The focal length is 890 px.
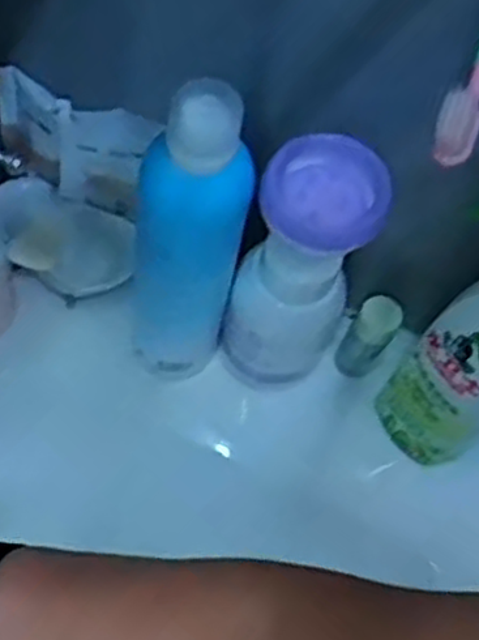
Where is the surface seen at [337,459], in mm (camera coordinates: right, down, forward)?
(62, 91, 586)

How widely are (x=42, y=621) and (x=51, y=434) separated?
20.6cm

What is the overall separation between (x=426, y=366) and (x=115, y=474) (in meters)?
0.210

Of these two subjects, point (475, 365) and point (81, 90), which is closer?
point (475, 365)

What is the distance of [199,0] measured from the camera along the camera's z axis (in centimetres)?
46.1

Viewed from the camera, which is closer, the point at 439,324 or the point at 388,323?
the point at 439,324

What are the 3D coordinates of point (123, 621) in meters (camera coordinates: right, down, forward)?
(-0.051, 0.131, 0.377)

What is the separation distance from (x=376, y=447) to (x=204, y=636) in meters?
0.254

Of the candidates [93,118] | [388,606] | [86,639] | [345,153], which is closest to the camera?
[388,606]

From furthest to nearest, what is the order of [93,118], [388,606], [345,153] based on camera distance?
[93,118] → [345,153] → [388,606]

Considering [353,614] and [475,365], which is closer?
[353,614]

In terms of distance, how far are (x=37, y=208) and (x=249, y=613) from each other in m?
0.333

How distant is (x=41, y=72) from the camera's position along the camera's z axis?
537mm

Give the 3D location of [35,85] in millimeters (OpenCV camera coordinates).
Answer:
(-124, -142, 531)

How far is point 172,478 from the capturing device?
1.901ft

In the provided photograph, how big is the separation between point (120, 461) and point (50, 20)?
0.912 feet

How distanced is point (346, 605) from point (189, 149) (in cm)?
21.4

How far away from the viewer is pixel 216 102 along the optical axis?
406mm

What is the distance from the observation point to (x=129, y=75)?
0.520 metres

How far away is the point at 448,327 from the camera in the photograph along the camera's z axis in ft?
1.631

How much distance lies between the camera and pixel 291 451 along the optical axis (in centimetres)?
58.3

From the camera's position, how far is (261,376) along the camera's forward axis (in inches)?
22.70

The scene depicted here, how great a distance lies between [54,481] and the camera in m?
0.578
